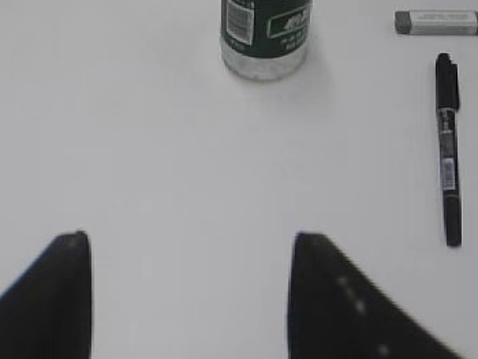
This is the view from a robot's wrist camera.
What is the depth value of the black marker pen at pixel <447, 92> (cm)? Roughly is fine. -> 43
